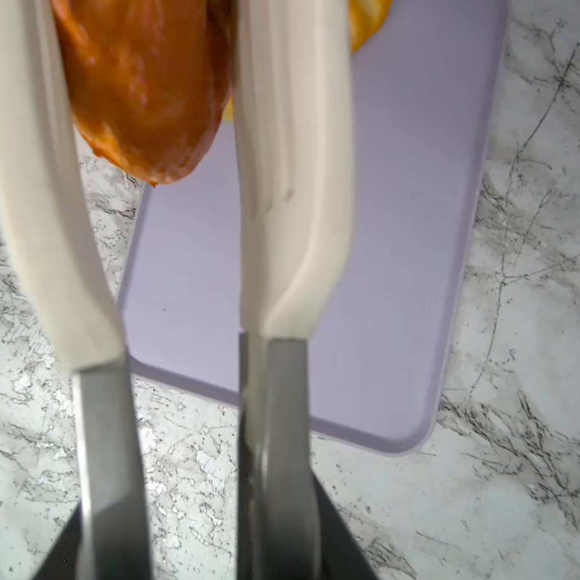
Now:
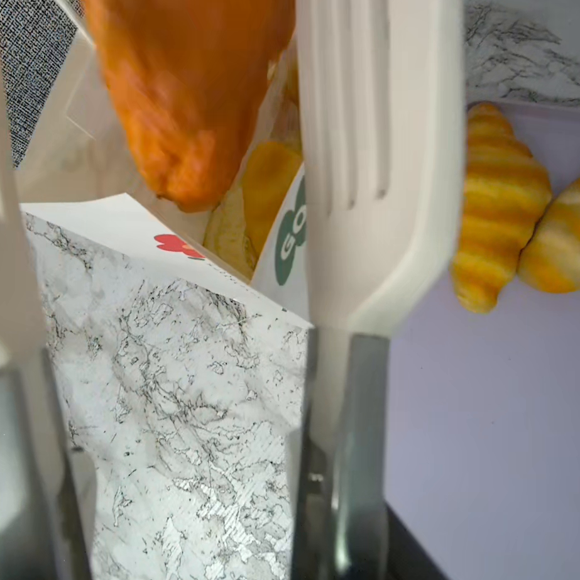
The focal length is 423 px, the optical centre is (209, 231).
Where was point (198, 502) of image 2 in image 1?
out of view
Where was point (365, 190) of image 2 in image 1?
moved
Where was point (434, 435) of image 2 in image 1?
[198, 226]
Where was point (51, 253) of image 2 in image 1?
out of view
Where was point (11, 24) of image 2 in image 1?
out of view
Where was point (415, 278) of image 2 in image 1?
moved
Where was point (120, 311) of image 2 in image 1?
out of view
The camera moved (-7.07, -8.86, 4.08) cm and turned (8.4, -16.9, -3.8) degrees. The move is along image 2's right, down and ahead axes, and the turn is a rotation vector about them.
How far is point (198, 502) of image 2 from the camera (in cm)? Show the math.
In image 1: out of view, so can't triangulate
Estimated depth ≈ 36.7 cm
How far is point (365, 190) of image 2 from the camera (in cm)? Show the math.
In image 1: it moved, so can't triangulate
Estimated depth ≈ 6.5 cm
